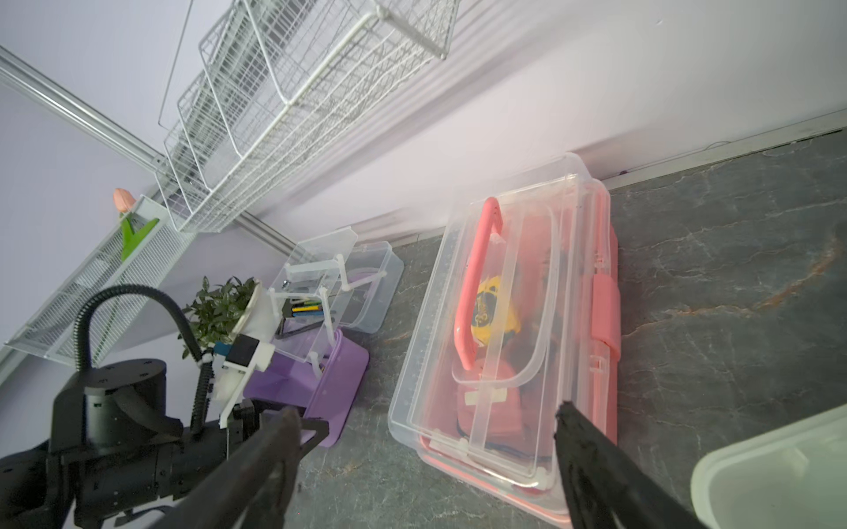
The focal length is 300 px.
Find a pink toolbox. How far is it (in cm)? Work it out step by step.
Pixel: (557, 325)
Edge pixels: (482, 489), (583, 165)
Apparent size = √((583 − 482)² + (489 − 165)²) = 339 px
Real size ≈ 25.7 cm
Depth = focal length × real size ÷ apparent size = 300 × 25.7 ÷ 339 = 22.7 cm
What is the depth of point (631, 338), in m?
0.27
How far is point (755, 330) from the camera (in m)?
0.22
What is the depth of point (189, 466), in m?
0.27
